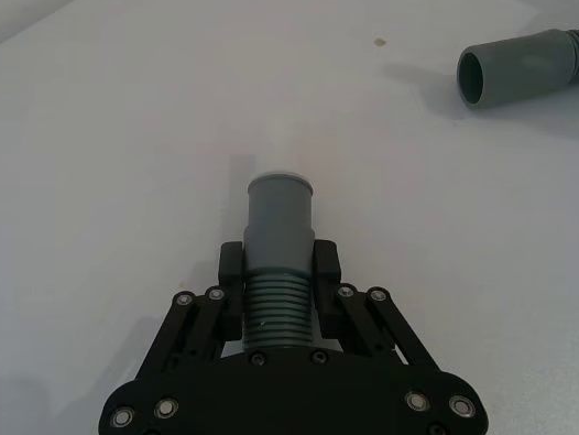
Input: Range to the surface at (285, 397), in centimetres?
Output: It's about 9.4cm away.
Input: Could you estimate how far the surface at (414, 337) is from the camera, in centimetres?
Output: Maybe 12.4cm.
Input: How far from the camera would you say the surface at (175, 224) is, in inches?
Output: Roughly 7.2in from the viewpoint.
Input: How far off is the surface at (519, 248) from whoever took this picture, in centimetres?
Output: Estimated at 16.7cm.
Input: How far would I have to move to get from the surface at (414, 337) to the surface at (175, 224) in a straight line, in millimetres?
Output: Close to 106mm.
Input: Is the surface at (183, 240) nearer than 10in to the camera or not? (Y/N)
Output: Y
